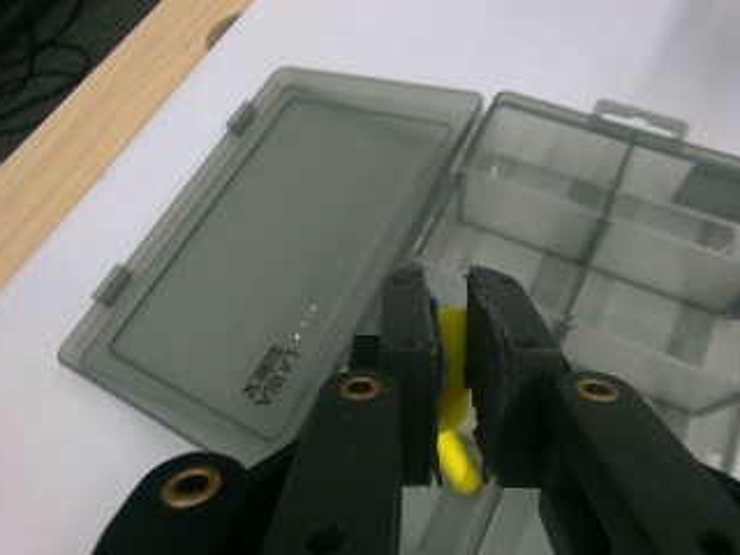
Prompt: What's the extra depth of point <40, 65> beyond point <681, 290>?
A) 567.7 cm
B) 278.7 cm
C) 136.8 cm
D) 1156.6 cm
Response: C

Prompt: Of point <186, 426> and point <58, 329>, which lies nearer to the camera?
A) point <58, 329>
B) point <186, 426>
Response: B

Prompt: Less than 45 cm between the lens and point <530, 93>?
A) No
B) Yes
Response: B

Prompt: Determine whether point <86, 530> is located at a distance greater than 40 cm from the camera.
A) No
B) Yes
Response: A

